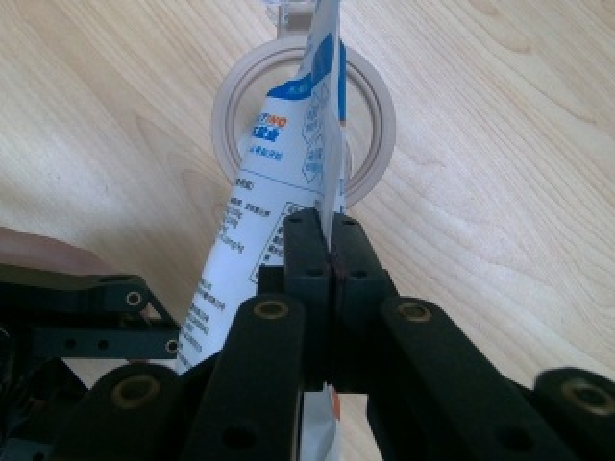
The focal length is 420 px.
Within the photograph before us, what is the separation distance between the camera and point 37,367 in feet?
0.439

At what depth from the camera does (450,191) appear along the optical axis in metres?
0.279

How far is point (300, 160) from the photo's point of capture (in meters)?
0.130

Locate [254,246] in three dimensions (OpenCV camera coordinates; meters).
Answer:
(-0.017, 0.005, 0.135)

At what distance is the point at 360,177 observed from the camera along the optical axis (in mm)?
181

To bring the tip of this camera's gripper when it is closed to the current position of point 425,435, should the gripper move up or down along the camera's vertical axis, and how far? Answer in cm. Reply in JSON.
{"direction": "down", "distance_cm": 2.2}

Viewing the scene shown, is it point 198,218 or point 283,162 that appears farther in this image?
point 198,218

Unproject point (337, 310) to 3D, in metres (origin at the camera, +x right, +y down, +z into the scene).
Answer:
(0.006, 0.016, 0.082)

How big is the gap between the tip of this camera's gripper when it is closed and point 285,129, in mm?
43

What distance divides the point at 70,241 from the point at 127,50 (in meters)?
0.128

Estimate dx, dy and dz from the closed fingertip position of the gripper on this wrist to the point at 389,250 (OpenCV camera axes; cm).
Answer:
(5.0, 0.7, 16.2)

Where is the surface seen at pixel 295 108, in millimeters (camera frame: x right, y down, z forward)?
(-4, -38, 129)

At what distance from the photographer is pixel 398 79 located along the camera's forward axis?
27.7cm

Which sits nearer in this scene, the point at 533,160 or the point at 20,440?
the point at 20,440

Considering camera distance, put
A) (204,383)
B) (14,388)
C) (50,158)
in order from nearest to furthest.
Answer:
(204,383) → (14,388) → (50,158)

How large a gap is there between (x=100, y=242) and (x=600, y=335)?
33.3 centimetres

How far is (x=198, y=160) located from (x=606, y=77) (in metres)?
0.276

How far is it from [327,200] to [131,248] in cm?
18.8

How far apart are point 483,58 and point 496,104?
0.104 ft

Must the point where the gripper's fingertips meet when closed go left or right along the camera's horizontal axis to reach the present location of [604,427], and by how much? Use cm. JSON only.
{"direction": "right", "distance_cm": 3.4}

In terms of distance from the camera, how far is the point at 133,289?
0.139m

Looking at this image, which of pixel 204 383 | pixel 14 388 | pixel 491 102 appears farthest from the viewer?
pixel 491 102

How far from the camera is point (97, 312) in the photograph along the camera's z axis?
0.135m

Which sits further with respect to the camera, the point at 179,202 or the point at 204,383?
the point at 179,202

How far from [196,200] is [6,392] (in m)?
0.159

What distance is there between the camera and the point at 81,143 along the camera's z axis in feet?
0.851

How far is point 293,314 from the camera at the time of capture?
0.073 m
